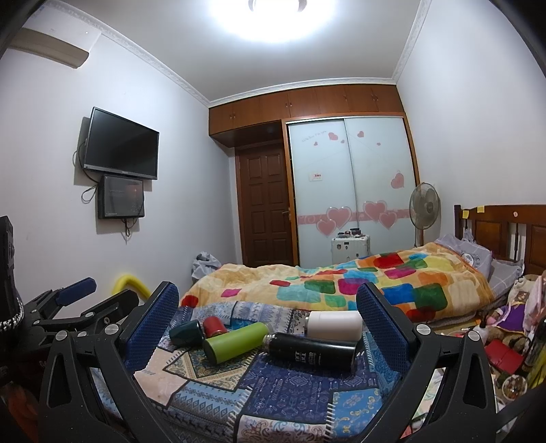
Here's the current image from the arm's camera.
the dark teal cup @ <187, 332> depth from viewpoint - 47 cm
foreground pick, the point at <374, 95> vs the point at <115, 219> - the point at <115, 219>
camera range to the point at <329, 192> - 228 cm
